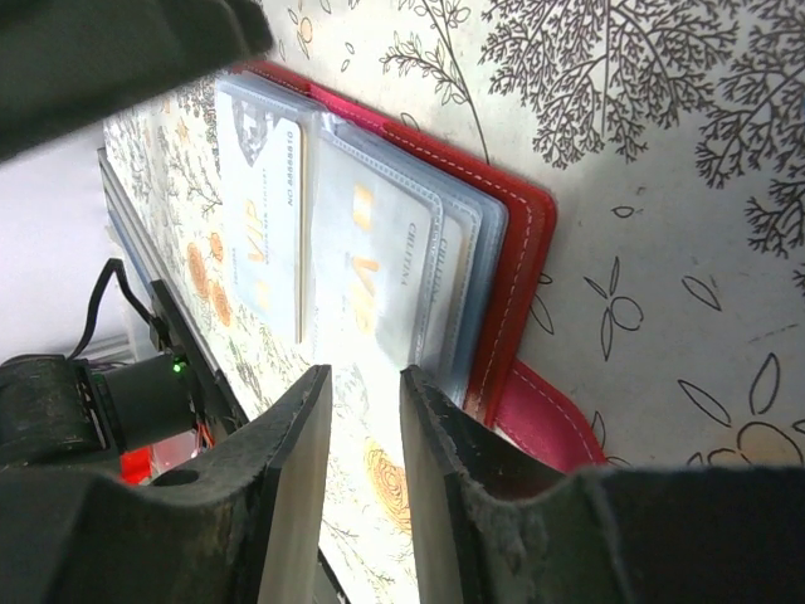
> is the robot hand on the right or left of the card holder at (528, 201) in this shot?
left
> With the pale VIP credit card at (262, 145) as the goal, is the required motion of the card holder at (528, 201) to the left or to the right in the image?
left
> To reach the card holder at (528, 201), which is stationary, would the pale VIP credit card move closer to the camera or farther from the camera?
closer
